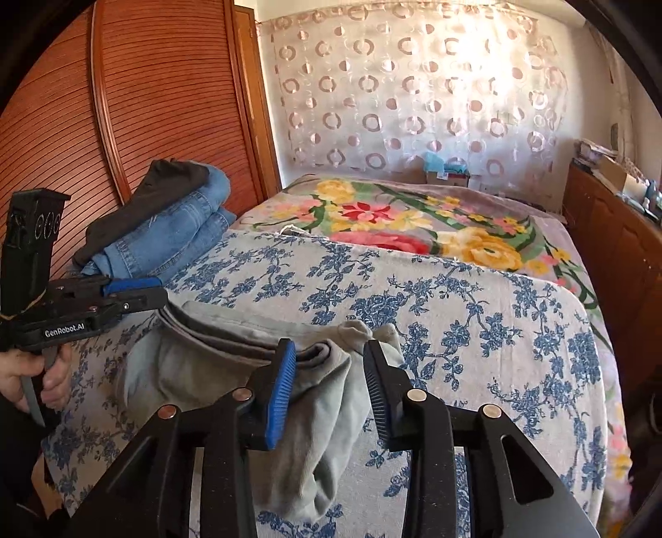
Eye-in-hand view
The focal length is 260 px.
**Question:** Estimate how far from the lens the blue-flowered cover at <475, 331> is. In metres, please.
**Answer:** 0.198

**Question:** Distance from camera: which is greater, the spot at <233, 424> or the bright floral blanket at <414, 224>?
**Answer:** bright floral blanket at <414, 224>

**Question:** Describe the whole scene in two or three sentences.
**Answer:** A bedroom is seen from behind a pair of dark gripper jaws, with a bed covered in flowered fabrics and a crumpled grey-green garment lying on it. Folded clothes are stacked on the left side of the bed, where a hand holds another black gripper. A curtain with a ring pattern hangs at the back, and a wooden cabinet with assorted items on top stands on the right.

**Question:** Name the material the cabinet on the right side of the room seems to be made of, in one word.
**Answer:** Wood

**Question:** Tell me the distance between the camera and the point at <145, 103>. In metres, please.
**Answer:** 0.554

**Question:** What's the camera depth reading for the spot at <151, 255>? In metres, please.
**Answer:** 0.257

